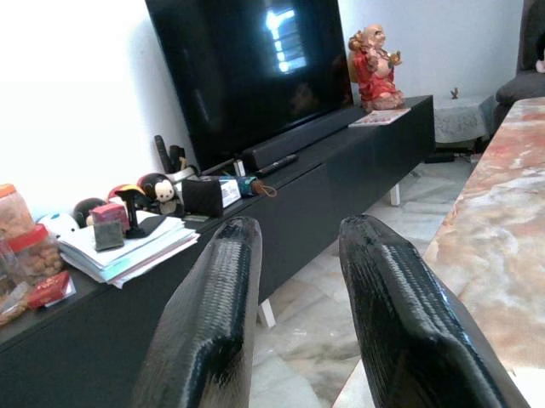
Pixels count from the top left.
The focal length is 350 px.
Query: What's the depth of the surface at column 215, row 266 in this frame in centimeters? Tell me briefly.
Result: The surface at column 215, row 266 sits about 6.8 centimeters away.
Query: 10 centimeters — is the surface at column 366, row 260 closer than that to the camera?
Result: Yes.
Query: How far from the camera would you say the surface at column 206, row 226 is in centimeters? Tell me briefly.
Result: It's roughly 92.7 centimeters from the lens.
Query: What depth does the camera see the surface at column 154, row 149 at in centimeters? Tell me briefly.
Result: That's 124.7 centimeters.
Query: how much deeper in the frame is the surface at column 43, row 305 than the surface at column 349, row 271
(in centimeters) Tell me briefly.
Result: I'd say 64.6 centimeters.
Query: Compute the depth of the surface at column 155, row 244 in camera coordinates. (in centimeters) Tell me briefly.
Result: 80.7 centimeters, roughly.
